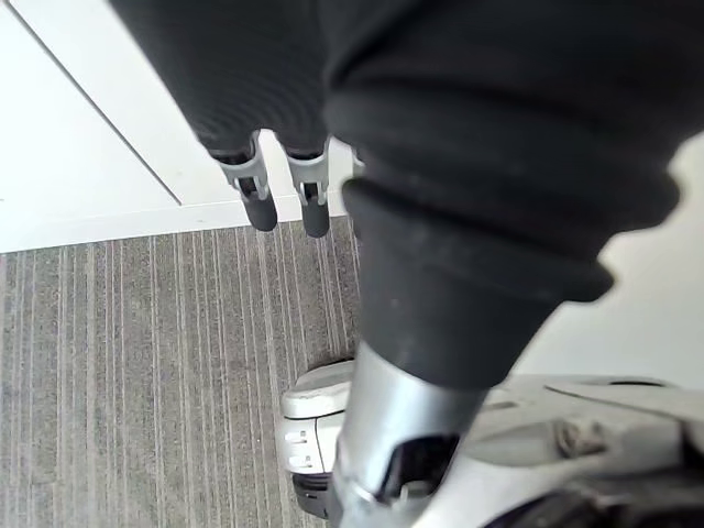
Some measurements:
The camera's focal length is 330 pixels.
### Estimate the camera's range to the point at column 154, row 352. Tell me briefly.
The distance between the lens and the point at column 154, row 352 is 606mm.

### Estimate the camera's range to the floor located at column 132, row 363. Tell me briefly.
The distance between the lens and the floor located at column 132, row 363 is 599mm.

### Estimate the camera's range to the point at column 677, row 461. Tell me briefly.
The distance between the lens and the point at column 677, row 461 is 100mm.

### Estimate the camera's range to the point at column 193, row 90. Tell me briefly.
The distance between the lens and the point at column 193, row 90 is 85mm.

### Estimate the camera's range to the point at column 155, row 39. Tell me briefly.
The distance between the lens and the point at column 155, row 39 is 68mm.

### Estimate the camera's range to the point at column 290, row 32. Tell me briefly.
The distance between the lens and the point at column 290, row 32 is 68mm.

